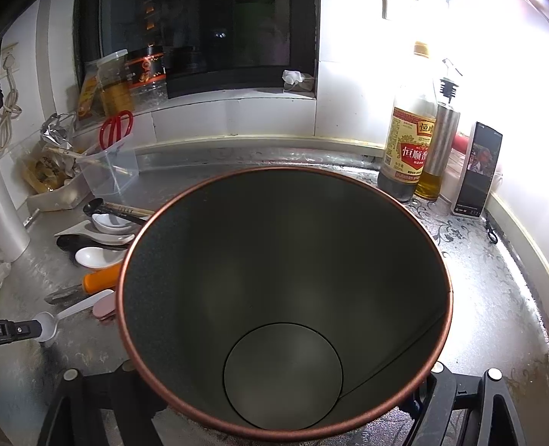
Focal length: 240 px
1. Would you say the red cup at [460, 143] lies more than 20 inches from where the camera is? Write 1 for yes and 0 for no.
0
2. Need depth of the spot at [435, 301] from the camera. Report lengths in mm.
58 millimeters
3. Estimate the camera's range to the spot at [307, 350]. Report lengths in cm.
13.2 centimeters
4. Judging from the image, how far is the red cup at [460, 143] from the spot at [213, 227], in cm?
39.5 centimeters
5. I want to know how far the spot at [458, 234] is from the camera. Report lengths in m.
0.266 meters
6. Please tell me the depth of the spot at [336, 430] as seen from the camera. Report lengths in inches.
1.2 inches
